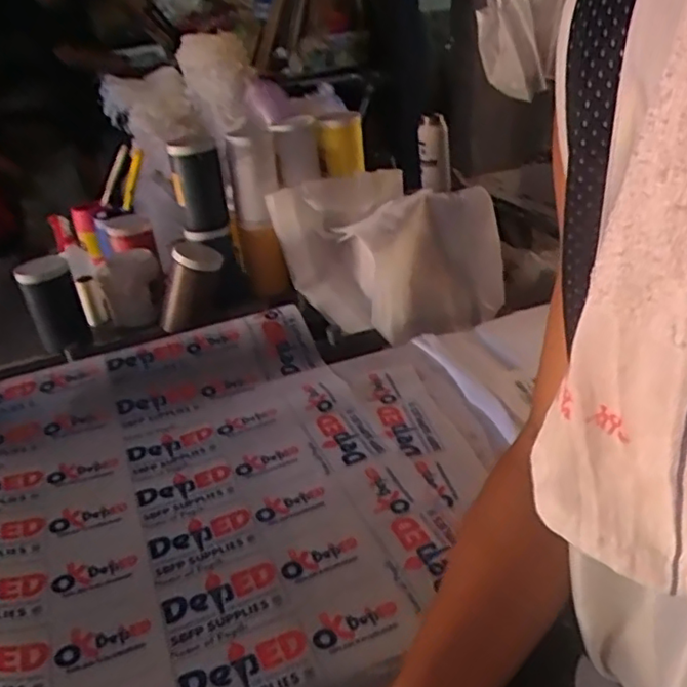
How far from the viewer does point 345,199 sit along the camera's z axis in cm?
134.2

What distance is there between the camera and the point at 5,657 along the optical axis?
63.5cm

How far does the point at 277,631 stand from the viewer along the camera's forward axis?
664mm

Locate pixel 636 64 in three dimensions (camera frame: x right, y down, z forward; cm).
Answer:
(11.8, -11.3, 25.8)

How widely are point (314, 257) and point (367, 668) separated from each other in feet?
2.948

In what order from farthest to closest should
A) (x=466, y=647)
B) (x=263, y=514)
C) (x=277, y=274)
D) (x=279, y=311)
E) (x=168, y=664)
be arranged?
(x=277, y=274) → (x=279, y=311) → (x=263, y=514) → (x=168, y=664) → (x=466, y=647)

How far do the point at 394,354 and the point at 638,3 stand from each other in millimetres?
921

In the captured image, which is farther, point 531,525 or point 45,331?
point 45,331

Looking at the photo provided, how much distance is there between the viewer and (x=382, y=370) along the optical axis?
1.102 m

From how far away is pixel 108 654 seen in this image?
652 mm

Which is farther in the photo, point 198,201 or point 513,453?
point 198,201

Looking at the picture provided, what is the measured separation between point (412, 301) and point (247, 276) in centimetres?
37.6

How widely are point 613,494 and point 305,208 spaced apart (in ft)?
3.604

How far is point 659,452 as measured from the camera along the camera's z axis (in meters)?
0.275

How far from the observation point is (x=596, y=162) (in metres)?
0.284

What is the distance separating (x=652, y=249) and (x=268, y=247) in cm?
118.7

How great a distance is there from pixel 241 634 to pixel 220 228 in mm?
860

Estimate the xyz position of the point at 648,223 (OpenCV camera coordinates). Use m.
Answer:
(0.113, -0.045, 0.237)

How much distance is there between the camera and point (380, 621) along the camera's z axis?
0.662m

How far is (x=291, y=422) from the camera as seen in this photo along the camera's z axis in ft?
3.238

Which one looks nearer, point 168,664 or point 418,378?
point 168,664

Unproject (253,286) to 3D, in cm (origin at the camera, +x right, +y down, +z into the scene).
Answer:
(-19.2, -12.2, 136.8)

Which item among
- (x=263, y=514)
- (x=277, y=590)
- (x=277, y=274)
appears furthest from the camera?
(x=277, y=274)
